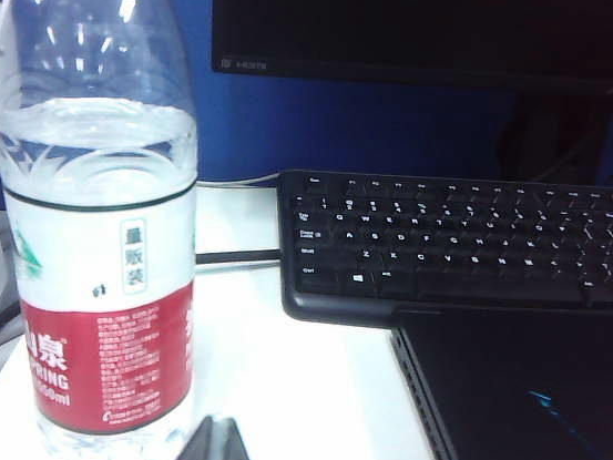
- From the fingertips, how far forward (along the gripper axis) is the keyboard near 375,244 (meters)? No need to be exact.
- 0.24 m
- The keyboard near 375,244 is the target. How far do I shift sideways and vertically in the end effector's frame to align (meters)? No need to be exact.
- 0.08 m to the right and 0.11 m down
